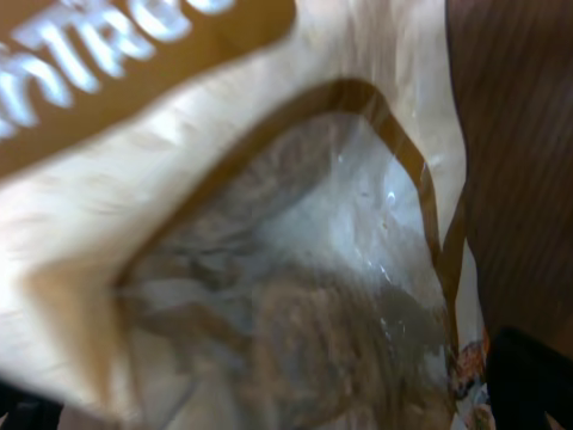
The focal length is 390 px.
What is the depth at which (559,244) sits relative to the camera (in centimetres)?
11.3

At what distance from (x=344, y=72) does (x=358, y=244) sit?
4.1cm

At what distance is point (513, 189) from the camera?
106 millimetres

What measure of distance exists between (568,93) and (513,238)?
38 millimetres

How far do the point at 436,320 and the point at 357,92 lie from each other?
2.46 inches

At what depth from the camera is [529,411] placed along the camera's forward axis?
8.2 centimetres

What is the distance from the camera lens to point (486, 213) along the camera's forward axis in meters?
0.108

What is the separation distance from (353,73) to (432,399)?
0.083 metres

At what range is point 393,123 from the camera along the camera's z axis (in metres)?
0.096

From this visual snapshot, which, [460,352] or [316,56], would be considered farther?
[460,352]

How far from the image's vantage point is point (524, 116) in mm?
100

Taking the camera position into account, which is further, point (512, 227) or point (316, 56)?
point (512, 227)

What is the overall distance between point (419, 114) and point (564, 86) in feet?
0.117

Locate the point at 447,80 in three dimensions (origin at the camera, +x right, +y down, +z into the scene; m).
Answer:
(0.038, -0.032, 0.095)

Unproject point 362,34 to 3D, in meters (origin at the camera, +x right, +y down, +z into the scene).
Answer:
(0.016, -0.040, 0.087)

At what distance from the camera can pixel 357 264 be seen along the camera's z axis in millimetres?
97

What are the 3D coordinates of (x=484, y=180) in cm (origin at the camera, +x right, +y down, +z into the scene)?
(5.1, -0.9, 10.5)

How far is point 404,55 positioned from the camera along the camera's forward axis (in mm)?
91

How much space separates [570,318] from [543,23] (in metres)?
0.084

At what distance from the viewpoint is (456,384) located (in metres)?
0.106
